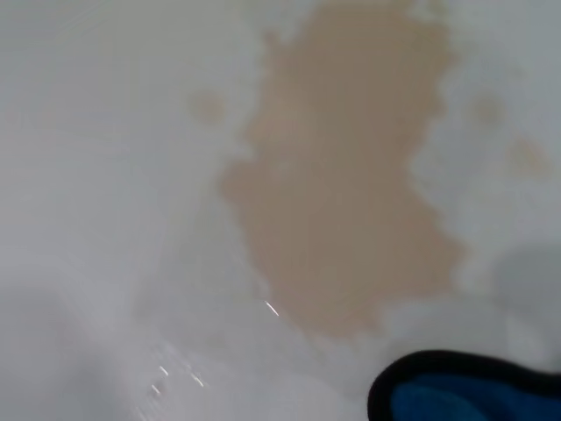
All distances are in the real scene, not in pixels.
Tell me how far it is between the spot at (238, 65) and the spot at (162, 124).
About 4.9 cm
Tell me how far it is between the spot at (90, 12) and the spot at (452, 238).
About 21.9 cm
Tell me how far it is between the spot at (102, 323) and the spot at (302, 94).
About 14.5 cm
